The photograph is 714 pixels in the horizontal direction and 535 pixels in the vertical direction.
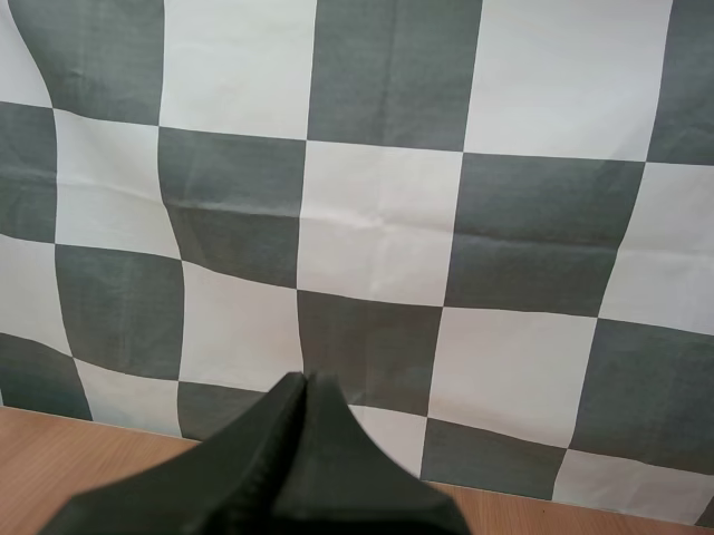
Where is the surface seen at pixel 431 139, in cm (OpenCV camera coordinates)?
(6.8, -12.6, 41.1)

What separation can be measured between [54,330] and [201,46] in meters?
0.40

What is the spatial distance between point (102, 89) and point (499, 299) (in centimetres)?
46.6

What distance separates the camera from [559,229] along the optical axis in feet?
1.33

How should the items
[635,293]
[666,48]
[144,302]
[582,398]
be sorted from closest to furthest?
[666,48], [635,293], [582,398], [144,302]

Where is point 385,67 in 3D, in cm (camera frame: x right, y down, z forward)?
(2.4, -19.5, 40.9)

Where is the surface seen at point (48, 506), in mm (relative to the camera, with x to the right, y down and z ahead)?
(-322, 243, 444)

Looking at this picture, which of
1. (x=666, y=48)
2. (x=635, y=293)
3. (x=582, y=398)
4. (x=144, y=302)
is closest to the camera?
(x=666, y=48)

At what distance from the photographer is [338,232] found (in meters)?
0.44

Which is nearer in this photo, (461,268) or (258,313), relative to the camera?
(461,268)

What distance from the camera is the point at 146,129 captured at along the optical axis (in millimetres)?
451

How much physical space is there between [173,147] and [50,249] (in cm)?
21.5

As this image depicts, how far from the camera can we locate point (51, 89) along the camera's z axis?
0.46 metres

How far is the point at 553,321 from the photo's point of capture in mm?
437

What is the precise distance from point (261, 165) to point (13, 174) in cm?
30.7

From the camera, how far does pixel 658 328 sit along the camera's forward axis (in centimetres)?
42.0

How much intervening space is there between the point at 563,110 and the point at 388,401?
35.7cm

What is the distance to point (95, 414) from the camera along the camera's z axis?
576mm

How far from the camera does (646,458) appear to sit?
1.515 feet

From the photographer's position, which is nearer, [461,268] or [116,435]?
[461,268]

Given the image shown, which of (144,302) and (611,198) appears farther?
(144,302)

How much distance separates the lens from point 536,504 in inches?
19.70

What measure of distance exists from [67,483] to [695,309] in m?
0.68
